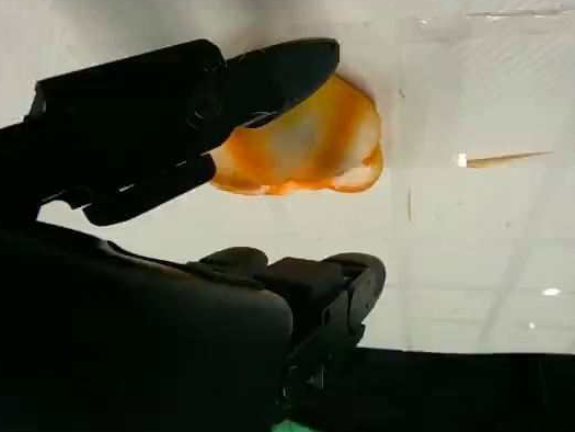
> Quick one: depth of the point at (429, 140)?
9.0 in.
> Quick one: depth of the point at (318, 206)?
11.7 in.
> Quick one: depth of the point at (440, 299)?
15.2 in.
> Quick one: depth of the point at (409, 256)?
13.1 in.
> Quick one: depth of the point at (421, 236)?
12.1 in.
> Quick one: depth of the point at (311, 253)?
13.9 in.
